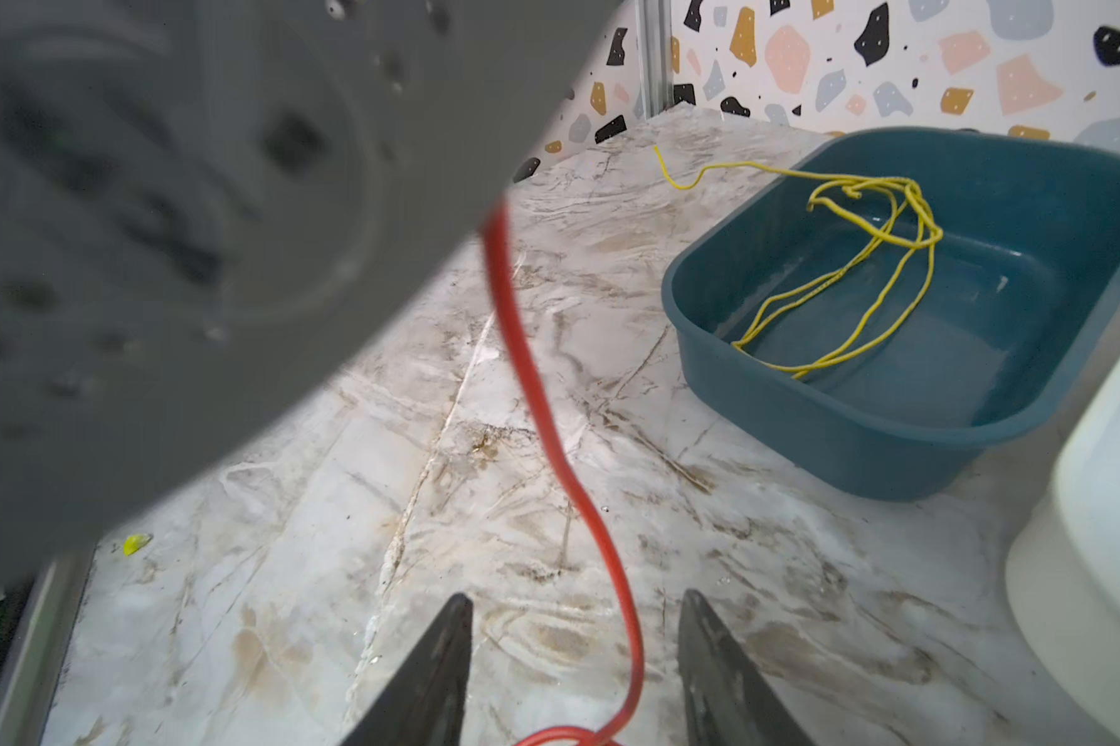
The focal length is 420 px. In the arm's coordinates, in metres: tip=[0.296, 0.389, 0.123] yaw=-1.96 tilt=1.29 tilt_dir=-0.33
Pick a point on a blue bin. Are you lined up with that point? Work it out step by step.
Blue bin: pixel (1050, 215)
Where the gripper would land if lowered vertically: (569, 613)
Error right in the picture ≈ 0.278 m
Error up in the picture ≈ 0.207 m
Picture right, in the arm's axes = (cos(yaw), sin(yaw)) = (cos(-1.96), sin(-1.96)) = (-0.379, -0.925)
Picture up, in the arm's axes = (-sin(yaw), cos(yaw)) = (0.925, -0.379)
Move = error right × picture right + error up × picture up = 0.278 × (-0.379, -0.925) + 0.207 × (0.925, -0.379) = (0.086, -0.336) m
Target = tip + move = (0.296, 0.389) + (0.086, -0.336) = (0.382, 0.053) m
Length of the move = √(0.086² + (-0.336)²) = 0.347 m
Lined up (within 0.02 m)? 0.347 ≥ 0.02, so no
